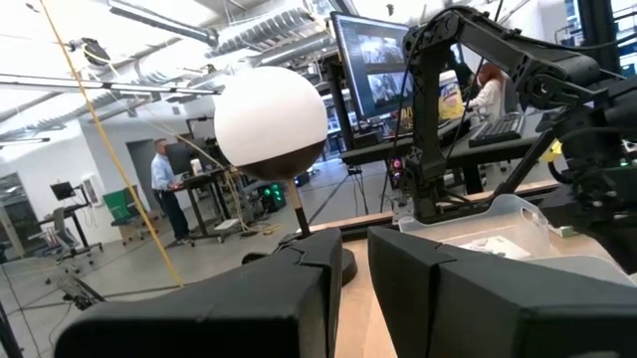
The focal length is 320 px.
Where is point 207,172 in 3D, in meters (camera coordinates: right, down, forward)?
(-1.522, -0.132, 4.316)

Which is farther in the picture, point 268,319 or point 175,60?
point 175,60

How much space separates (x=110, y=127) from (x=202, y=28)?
2417 mm

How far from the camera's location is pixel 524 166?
2.158 feet

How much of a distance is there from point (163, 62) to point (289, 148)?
15.638 feet

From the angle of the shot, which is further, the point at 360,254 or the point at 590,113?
the point at 360,254

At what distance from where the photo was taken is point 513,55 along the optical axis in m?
0.439

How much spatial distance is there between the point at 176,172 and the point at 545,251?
434.3 centimetres

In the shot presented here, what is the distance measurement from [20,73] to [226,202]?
293.1 centimetres

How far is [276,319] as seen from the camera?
0.038m

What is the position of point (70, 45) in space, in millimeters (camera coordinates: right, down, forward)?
(-2918, -1597, 3705)

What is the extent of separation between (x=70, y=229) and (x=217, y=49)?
141.13 inches

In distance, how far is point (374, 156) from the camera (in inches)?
54.57

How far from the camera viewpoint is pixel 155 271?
146.84 inches

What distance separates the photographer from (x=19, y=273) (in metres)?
4.481

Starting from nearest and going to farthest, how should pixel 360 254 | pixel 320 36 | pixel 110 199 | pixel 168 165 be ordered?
pixel 360 254 < pixel 168 165 < pixel 320 36 < pixel 110 199

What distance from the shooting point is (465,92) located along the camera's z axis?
56.99 inches

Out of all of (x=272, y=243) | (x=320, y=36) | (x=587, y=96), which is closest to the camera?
(x=587, y=96)

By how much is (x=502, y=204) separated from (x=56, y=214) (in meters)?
5.903

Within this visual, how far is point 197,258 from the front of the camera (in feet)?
12.732

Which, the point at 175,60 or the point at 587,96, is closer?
the point at 587,96

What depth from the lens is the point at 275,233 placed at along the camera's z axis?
4.003m

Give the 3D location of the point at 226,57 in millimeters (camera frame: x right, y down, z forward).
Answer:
(-1466, -1941, 4972)
